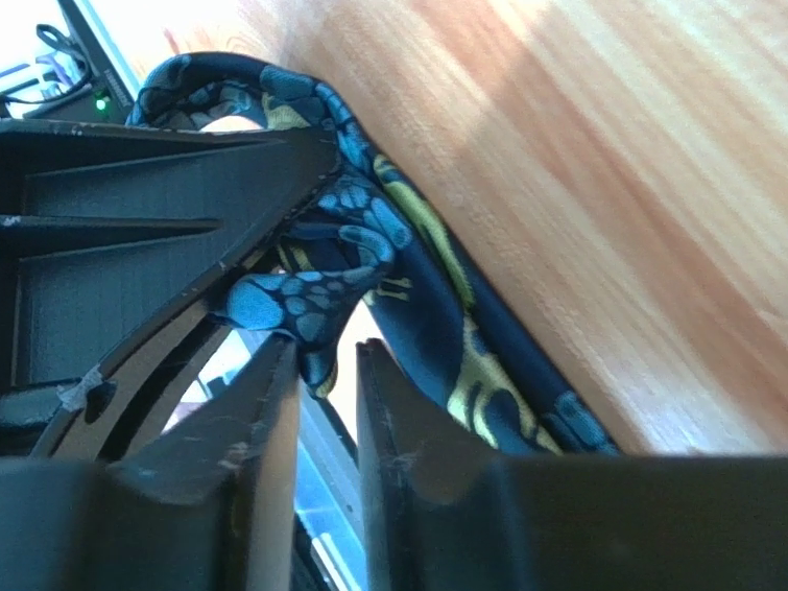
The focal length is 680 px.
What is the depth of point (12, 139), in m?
0.149
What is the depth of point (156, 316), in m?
0.139
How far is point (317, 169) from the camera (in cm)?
15.4
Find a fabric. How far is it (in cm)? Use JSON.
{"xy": [368, 246], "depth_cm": 14.8}
